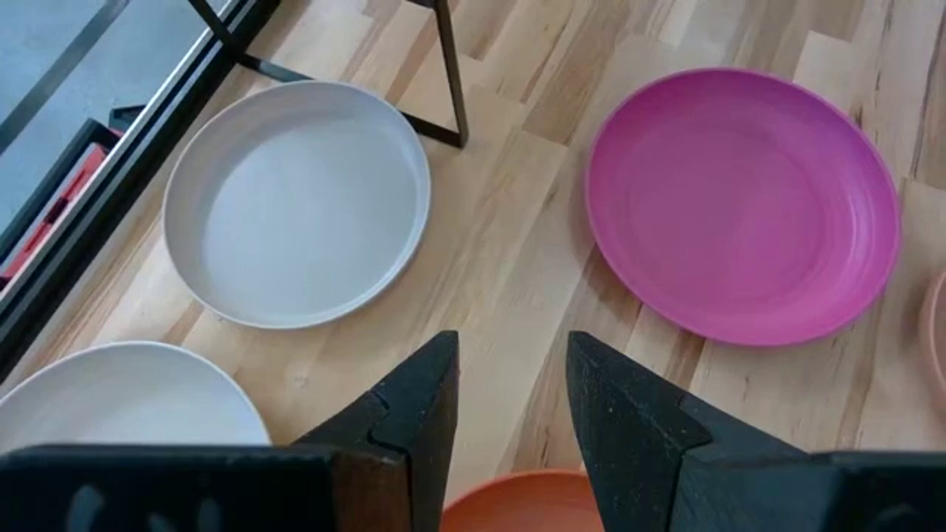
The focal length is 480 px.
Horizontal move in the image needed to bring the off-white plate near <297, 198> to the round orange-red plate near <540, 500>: right.
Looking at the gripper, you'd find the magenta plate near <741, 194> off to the right in this shot.
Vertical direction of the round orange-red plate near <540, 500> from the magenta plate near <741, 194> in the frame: down
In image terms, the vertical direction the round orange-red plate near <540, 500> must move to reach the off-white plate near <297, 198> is up.
